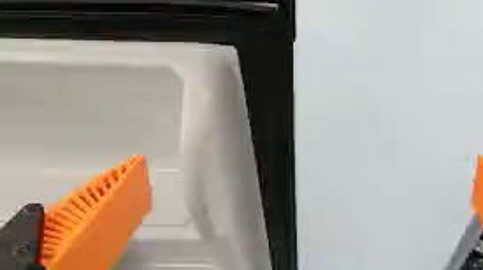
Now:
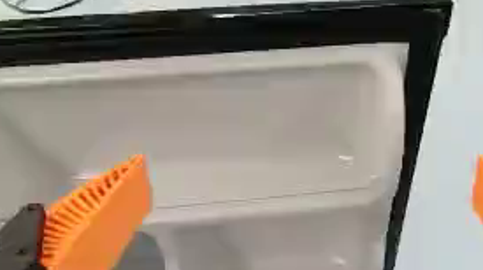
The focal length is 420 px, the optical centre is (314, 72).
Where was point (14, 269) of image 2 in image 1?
on the gripper
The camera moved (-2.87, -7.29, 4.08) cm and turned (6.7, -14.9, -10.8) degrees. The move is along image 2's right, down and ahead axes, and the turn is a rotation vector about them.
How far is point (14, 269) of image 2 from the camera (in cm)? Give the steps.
Same point in image 1: it moves with the camera, so can't triangulate
Depth by eye ≈ 11.0 cm
